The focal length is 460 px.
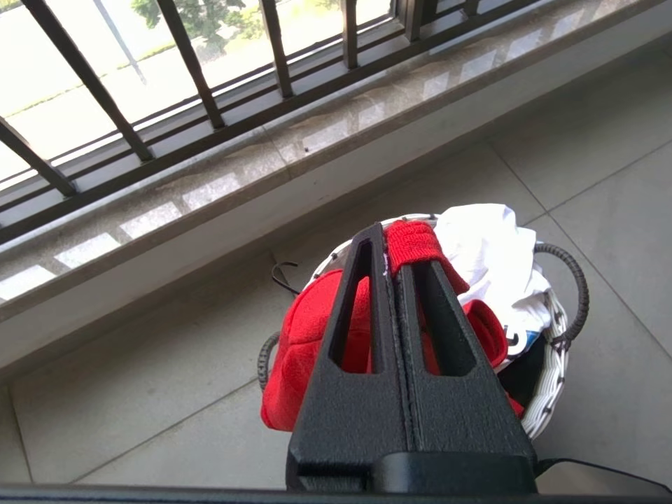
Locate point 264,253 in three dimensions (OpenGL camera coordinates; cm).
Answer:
(-16.6, -0.4, -104.2)

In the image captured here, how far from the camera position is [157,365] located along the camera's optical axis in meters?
0.954

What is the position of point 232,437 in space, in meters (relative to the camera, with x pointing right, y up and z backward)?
(-0.207, -0.366, -0.893)

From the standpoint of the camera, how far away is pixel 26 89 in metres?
0.599

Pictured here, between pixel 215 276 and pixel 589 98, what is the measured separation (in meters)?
1.050

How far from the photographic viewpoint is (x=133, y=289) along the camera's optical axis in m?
0.894

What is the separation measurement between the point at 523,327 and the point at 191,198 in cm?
56.5

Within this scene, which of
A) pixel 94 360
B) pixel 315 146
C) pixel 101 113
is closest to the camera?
pixel 101 113

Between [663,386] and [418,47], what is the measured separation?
0.823 metres

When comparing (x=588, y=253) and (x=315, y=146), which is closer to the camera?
(x=315, y=146)

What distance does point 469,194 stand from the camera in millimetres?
1080

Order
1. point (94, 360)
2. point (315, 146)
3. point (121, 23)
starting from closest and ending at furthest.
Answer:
point (121, 23), point (315, 146), point (94, 360)

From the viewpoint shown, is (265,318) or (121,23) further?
(265,318)

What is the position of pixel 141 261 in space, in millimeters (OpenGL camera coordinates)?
(-351, -17, -820)

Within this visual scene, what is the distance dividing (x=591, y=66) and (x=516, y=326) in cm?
84.1

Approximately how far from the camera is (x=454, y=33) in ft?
2.828

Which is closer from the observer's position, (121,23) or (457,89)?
(121,23)

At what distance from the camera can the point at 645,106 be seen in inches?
45.57

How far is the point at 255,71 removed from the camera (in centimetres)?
77.1

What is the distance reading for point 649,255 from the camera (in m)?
0.998

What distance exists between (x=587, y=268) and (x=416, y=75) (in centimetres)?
56.5

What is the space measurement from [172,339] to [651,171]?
1185 millimetres

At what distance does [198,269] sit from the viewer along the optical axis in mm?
954
